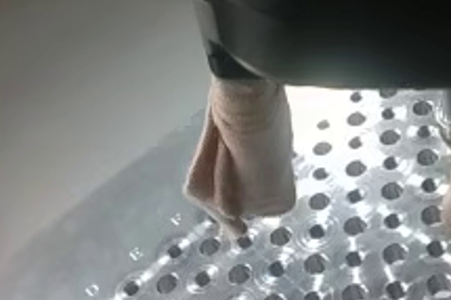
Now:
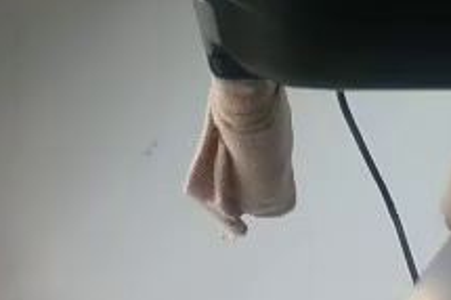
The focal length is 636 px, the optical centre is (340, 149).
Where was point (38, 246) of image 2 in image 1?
[22, 240]
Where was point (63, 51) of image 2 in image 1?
[89, 68]
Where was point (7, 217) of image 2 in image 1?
[0, 211]
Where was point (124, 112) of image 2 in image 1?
[132, 124]
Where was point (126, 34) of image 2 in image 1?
[150, 57]
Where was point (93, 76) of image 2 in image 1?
[111, 91]
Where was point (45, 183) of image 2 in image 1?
[43, 183]
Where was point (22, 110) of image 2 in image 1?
[39, 117]
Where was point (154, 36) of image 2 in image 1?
[174, 60]
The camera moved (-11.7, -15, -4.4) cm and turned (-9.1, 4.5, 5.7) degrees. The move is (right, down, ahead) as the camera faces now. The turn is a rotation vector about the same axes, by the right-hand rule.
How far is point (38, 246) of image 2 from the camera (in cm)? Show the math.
Match in image 1: (22, 240)
Lens distortion: small
With the camera's turn undone = (22, 240) rotated by (9.1, -4.5, -5.7) degrees = (-32, 175)
Parallax in y = 175 - 246 = -71 px
Pixels from centre = 175 - 149 = 26 px
Depth = (focal length · move down - pixels from centre · move ahead) / parallax = (636 · (-15) - 26 · (-4.4)) / (-71) = (-9540 - (-114.4)) / (-71) = -9425.6 / (-71) = 132.8 cm
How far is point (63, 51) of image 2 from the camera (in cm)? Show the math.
Match in image 1: (89, 68)
Lens distortion: small
With the camera's turn undone = (89, 68) rotated by (9.1, -4.5, -5.7) degrees = (8, -12)
Parallax in y = -12 - 51 = -63 px
Pixels from centre = -12 - 149 = -161 px
Depth = (focal length · move down - pixels from centre · move ahead) / parallax = (636 · (-15) - (-161) · (-4.4)) / (-63) = (-9540 - 708.4) / (-63) = -10248.4 / (-63) = 162.7 cm
